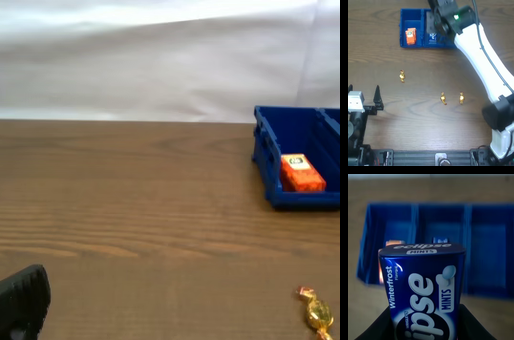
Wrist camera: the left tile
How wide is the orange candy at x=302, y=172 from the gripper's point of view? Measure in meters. About 0.045 m
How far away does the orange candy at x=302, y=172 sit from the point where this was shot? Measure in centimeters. About 37.8 cm
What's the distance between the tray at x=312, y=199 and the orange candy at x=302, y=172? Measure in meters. About 0.035 m
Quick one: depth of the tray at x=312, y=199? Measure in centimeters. About 36.5 cm
